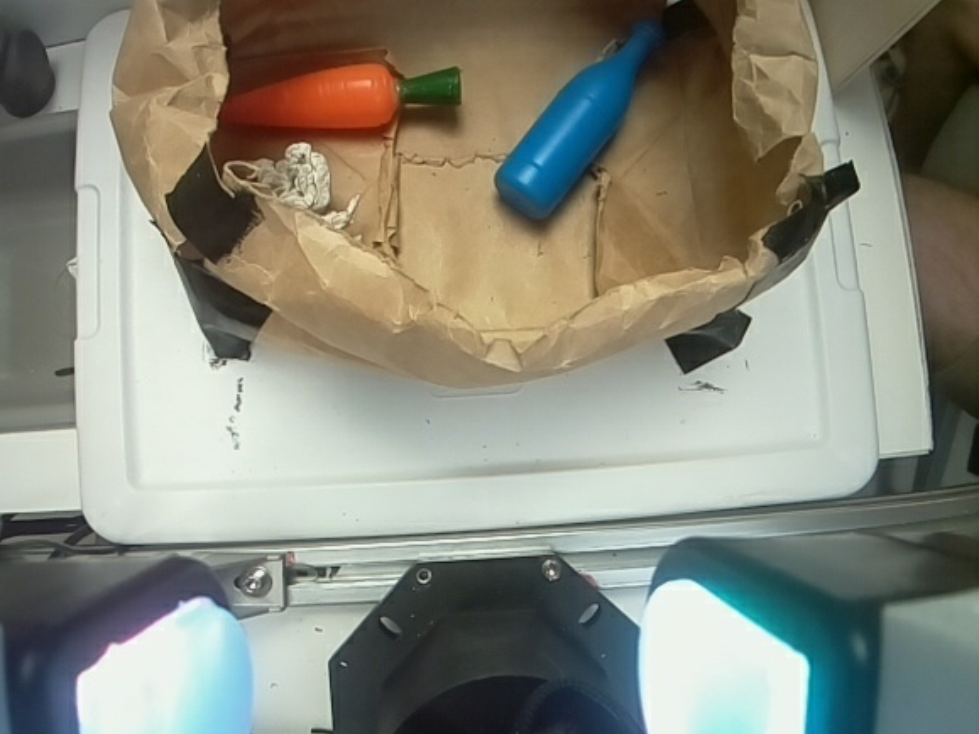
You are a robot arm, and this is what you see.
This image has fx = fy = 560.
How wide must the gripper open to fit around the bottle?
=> ~3.4 cm
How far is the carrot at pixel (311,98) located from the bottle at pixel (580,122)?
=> ~13.1 cm
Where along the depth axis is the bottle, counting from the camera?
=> ~25.9 cm
